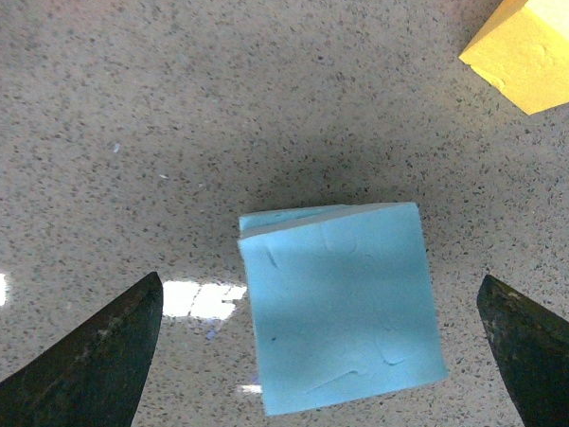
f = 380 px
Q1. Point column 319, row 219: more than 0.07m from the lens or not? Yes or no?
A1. yes

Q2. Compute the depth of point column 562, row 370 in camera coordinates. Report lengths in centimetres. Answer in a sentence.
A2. Point column 562, row 370 lies at roughly 7.2cm from the camera.

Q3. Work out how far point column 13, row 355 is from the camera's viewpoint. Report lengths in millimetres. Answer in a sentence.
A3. From where the picture was taken, point column 13, row 355 is about 225mm away.

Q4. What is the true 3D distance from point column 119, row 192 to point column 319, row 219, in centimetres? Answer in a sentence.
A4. A straight line from point column 119, row 192 to point column 319, row 219 would be 15.3cm long.

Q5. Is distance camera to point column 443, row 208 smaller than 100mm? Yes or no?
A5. no

